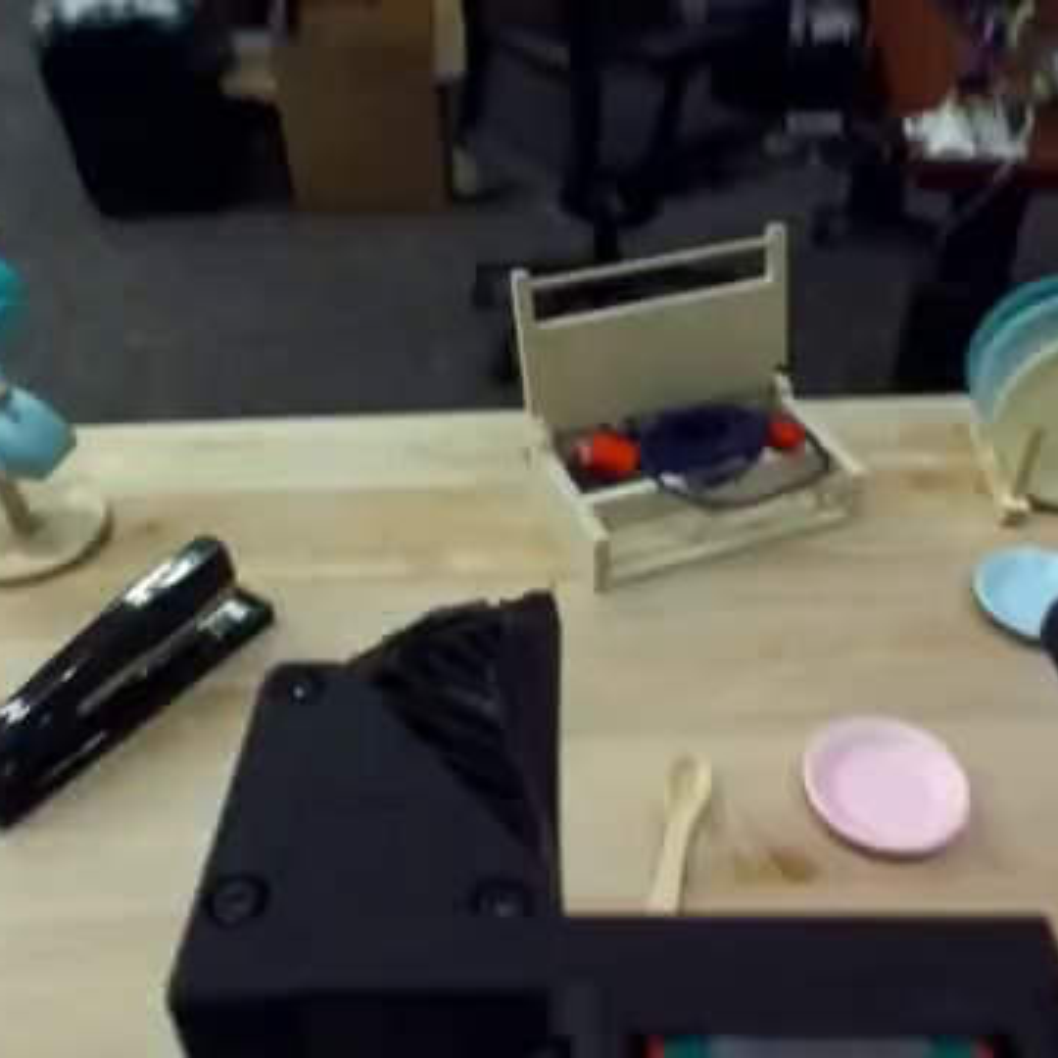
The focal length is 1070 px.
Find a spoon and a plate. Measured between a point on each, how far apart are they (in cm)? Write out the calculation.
Spoon: pixel (680, 830), depth ≈ 51.3 cm
Plate: pixel (883, 786), depth ≈ 52.7 cm
Gap across the image ≈ 10.3 cm
Depth gap = 52.7 - 51.3 = 1.4 cm
Straight-line distance = √(gap across the image² + depth gap²) = √(10.3² + 1.4²) = 10.4 cm
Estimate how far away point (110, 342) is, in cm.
246.1
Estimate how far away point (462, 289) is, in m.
2.637
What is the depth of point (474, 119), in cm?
222.2
